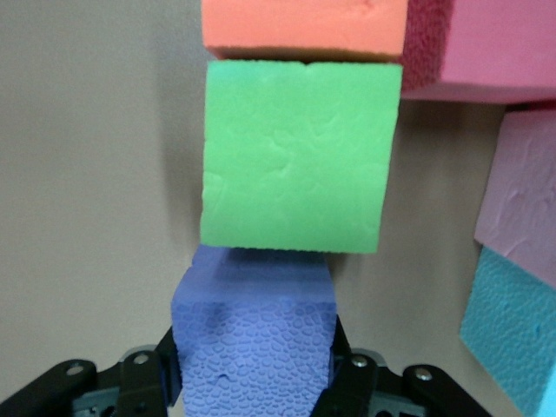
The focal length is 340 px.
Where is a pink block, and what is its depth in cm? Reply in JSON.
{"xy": [516, 225], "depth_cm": 14.3}
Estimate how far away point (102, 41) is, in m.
0.150
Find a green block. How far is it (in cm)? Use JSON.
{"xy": [298, 134], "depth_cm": 10.3}
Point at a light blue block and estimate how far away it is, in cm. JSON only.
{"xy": [508, 327], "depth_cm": 15.0}
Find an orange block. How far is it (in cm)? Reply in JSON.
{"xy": [306, 30], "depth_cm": 9.5}
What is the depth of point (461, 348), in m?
0.192
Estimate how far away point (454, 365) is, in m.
0.195
